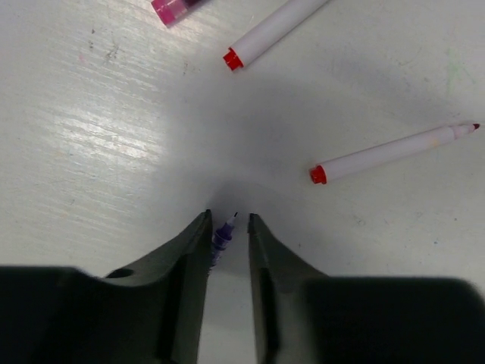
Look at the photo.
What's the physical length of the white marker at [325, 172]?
8.6 cm
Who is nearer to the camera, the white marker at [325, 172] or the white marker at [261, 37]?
the white marker at [261, 37]
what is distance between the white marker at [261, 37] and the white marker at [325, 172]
6.7 cm
